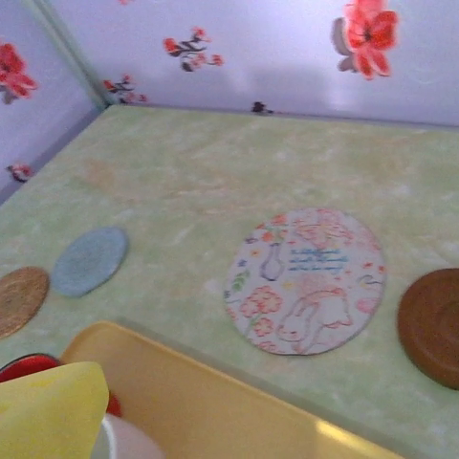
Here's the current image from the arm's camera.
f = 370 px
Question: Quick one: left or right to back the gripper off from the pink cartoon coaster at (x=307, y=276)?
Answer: Left

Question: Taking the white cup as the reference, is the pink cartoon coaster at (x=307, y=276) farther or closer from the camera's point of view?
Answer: Farther

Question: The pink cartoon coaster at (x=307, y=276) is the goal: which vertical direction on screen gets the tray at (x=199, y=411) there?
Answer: Up

